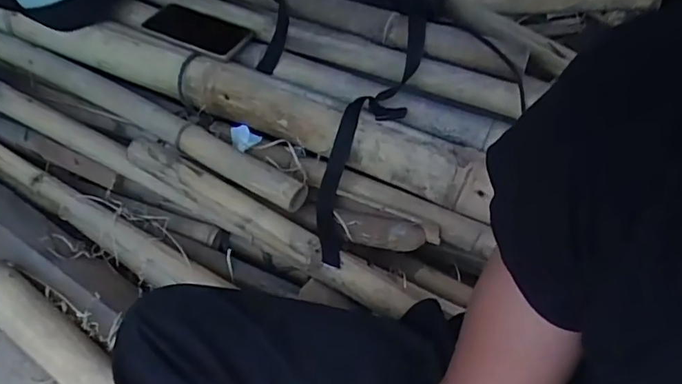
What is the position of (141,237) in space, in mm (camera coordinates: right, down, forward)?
(-274, 63, 724)

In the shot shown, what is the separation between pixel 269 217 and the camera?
0.66 metres

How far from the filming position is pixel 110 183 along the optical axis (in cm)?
80.6

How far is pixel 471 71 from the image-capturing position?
25.39 inches

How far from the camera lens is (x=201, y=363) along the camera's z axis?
0.44 metres

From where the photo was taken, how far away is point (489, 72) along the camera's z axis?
2.114ft

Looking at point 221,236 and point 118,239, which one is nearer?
point 118,239

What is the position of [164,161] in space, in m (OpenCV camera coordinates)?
(-0.230, -0.039, 0.688)

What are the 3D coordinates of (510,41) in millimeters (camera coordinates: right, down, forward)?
(212, -188, 653)

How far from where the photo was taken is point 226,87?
29.93 inches

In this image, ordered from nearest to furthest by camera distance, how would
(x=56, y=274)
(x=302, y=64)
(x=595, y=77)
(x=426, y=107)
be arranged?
(x=595, y=77) < (x=56, y=274) < (x=426, y=107) < (x=302, y=64)

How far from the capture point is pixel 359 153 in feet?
2.32

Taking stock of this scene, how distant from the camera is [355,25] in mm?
704

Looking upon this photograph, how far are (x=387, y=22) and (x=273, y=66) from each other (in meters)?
0.19

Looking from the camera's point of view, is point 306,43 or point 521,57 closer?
point 521,57

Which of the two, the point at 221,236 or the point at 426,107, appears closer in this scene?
the point at 426,107

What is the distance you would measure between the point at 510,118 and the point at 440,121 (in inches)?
3.58

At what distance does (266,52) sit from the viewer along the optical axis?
756 millimetres

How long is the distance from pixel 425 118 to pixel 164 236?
400mm

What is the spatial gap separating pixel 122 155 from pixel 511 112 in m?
0.55

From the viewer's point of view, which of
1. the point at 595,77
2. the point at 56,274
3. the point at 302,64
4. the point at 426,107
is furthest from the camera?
the point at 302,64

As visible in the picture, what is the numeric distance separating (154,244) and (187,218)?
0.12 m

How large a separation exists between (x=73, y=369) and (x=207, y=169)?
11.28 inches
